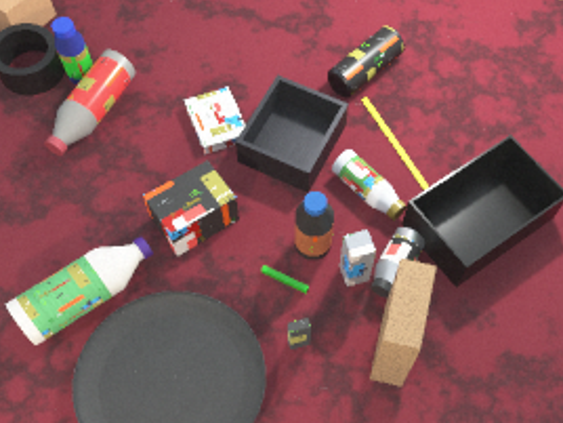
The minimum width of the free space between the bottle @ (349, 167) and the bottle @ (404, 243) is 2 cm.
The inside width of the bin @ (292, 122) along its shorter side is 11 cm.
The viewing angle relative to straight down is 29 degrees.
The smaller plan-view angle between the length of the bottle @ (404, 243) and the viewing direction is 31 degrees.
